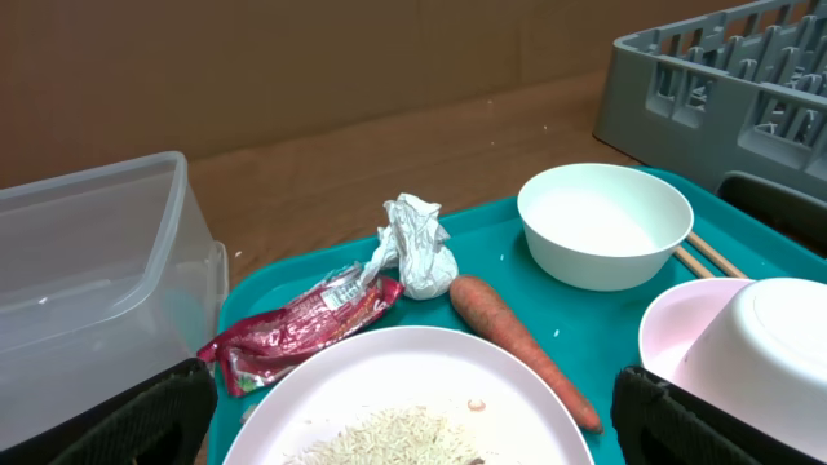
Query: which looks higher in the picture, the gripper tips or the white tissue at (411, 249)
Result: In the picture, the white tissue at (411, 249) appears higher than the gripper tips.
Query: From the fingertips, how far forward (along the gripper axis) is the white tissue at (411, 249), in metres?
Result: Still 0.192 metres.
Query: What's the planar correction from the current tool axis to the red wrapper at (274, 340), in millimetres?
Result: You'd move 90 millimetres to the left and 109 millimetres down.
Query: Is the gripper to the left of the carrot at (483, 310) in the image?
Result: Yes
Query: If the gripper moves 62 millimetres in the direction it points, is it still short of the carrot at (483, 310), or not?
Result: Yes
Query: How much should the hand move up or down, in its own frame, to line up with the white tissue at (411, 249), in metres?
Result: The gripper should go 0.069 metres down.
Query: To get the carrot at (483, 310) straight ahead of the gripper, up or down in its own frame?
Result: In the gripper's frame, pointing straight at the carrot at (483, 310) requires the gripper to move down.
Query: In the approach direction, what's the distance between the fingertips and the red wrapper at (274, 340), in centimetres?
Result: That'd be 14.3 centimetres.
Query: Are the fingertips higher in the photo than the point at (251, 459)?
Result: Yes.
